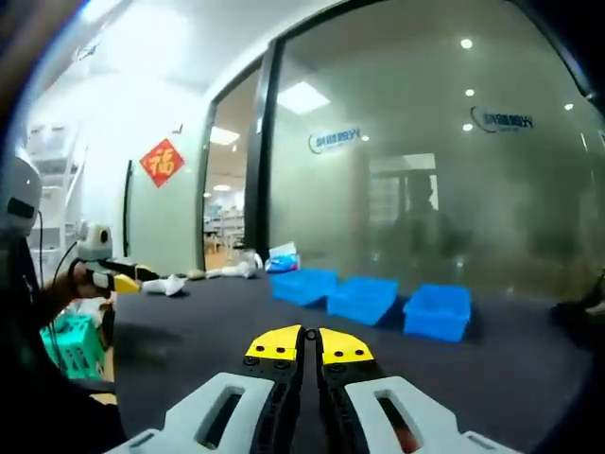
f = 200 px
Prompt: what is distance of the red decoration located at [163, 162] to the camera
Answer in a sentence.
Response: The red decoration located at [163, 162] appears at a camera distance of 130.6 cm.

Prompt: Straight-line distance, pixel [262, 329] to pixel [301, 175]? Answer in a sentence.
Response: A string stretched from pixel [262, 329] to pixel [301, 175] would measure 67.0 cm.

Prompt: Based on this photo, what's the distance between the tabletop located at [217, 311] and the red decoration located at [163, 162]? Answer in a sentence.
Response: The distance of the tabletop located at [217, 311] from the red decoration located at [163, 162] is about 163.0 cm.

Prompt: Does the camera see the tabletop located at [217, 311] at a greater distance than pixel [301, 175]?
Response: no

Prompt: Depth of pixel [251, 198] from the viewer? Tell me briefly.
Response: The distance between the lens and pixel [251, 198] is 100.9 cm.

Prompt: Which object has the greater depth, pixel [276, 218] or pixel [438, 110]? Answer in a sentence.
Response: Of the two, pixel [276, 218] and pixel [438, 110], the farther is pixel [276, 218].

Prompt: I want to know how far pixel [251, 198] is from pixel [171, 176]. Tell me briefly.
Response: Pixel [251, 198] and pixel [171, 176] sit about 103.2 cm from each other.

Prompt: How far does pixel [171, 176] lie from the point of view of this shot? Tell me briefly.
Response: Along the camera's viewing axis, pixel [171, 176] is 138.4 cm out.

